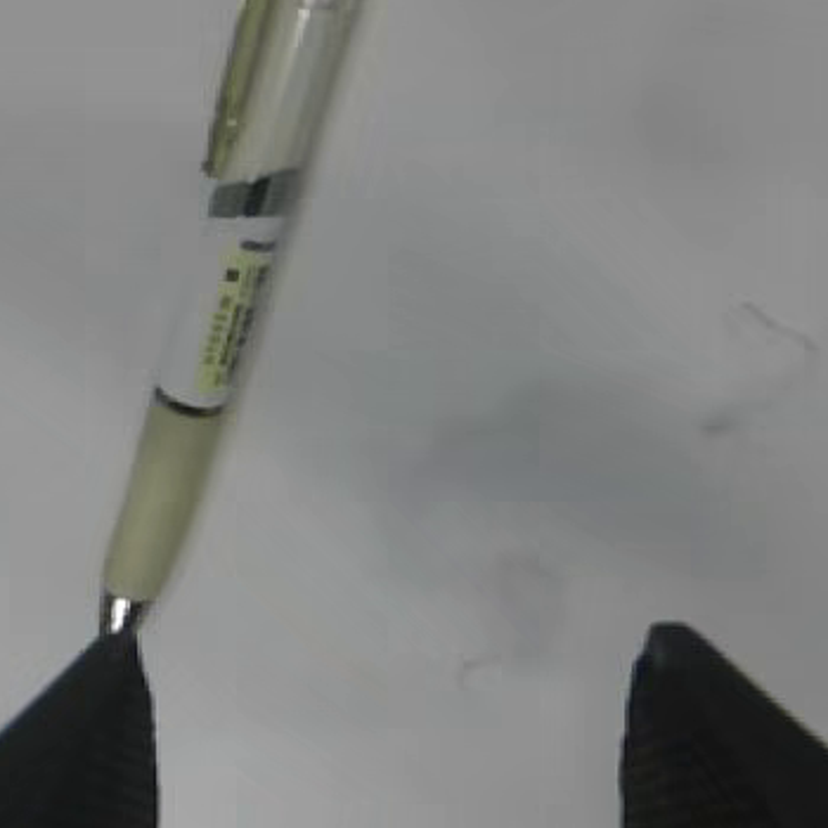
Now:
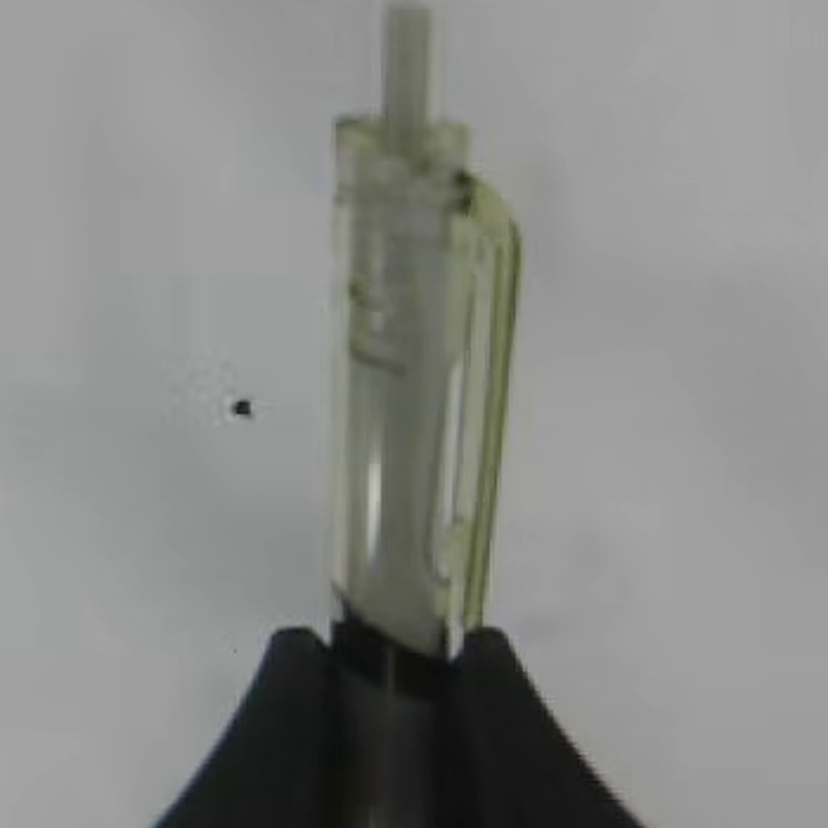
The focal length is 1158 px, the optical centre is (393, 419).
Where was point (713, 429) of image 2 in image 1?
[809, 160]
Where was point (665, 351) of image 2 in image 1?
[726, 94]
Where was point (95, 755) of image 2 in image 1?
[320, 660]
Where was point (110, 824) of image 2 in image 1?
[356, 719]
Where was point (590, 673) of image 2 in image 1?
[766, 456]
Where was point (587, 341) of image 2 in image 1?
[638, 115]
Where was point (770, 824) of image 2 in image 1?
out of view
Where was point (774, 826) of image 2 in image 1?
out of view
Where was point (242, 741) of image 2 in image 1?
on the gripper
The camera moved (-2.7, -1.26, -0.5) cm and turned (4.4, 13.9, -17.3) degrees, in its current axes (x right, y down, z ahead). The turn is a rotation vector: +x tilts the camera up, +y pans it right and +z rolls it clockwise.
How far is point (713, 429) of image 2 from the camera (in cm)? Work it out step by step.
Match in image 1: (809, 160)
Lens distortion: small
Corrected for the turn = (809, 160) rotated by (-4.4, -13.9, 17.3) degrees = (553, 349)
Shift in x = 553 - 713 = -160 px
Pixels from centre = 553 - 393 = 160 px
Depth = (focal length × move right - pixels from centre × move ahead) / shift = (1158 × (-2.7) - 160 × (-0.5)) / (-160) = (-3126.6 - (-80)) / (-160) = -3046.6 / (-160) = 19.0 cm
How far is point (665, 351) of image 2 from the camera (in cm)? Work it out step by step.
Match in image 1: (726, 94)
Lens distortion: small
Corrected for the turn = (726, 94) rotated by (-4.4, -13.9, 17.3) degrees = (500, 265)
Shift in x = 500 - 665 = -165 px
Pixels from centre = 500 - 393 = 107 px
Depth = (focal length × move right - pixels from centre × move ahead) / shift = (1158 × (-2.7) - 107 × (-0.5)) / (-165) = (-3126.6 - (-53.5)) / (-165) = -3073.1 / (-165) = 18.6 cm
